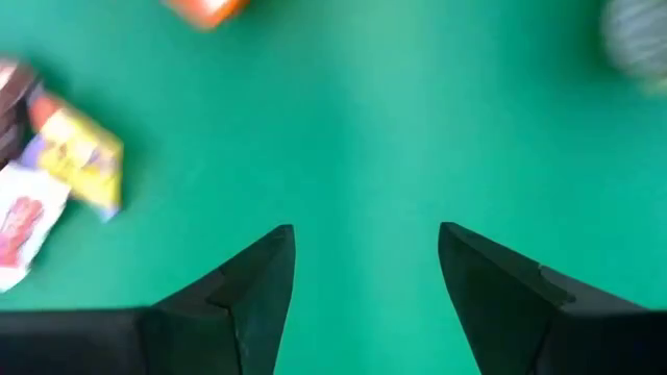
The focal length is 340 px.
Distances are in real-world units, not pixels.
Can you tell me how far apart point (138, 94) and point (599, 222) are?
14.94 inches

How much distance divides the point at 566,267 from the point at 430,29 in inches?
8.89

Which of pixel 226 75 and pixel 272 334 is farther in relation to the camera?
pixel 226 75

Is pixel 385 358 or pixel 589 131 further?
pixel 385 358

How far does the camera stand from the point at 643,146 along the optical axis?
26.4cm

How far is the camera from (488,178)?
0.267 metres

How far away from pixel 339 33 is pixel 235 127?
10.3 cm

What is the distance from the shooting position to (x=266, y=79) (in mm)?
250

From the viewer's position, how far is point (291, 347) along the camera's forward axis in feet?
0.975

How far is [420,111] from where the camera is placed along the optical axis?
0.256 m

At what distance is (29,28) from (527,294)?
337 millimetres

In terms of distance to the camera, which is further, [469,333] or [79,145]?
[79,145]

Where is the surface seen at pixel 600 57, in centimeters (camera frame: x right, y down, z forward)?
(19.9, -9.5, 24.9)

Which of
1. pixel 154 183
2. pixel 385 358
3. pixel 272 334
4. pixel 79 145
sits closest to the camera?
pixel 272 334

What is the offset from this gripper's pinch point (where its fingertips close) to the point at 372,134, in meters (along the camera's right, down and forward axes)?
(0.019, -0.057, 0.150)

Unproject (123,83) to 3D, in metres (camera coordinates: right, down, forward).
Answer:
(-0.156, -0.076, 0.249)

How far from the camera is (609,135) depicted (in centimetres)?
26.2

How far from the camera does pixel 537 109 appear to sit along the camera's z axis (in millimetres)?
257

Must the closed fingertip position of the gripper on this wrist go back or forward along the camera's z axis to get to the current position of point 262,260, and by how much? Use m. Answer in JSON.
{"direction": "back", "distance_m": 0.032}

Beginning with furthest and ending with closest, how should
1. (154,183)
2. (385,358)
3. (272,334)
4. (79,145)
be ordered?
1. (385,358)
2. (154,183)
3. (79,145)
4. (272,334)

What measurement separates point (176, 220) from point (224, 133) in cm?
8.1

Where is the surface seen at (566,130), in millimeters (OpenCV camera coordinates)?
(181, -43, 260)

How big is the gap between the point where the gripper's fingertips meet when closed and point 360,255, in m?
0.175

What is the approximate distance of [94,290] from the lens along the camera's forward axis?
0.284 metres

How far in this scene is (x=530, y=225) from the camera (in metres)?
0.276

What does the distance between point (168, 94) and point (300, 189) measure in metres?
0.121

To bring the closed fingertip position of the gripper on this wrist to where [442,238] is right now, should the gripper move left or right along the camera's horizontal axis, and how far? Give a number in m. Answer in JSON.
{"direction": "right", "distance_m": 0.023}
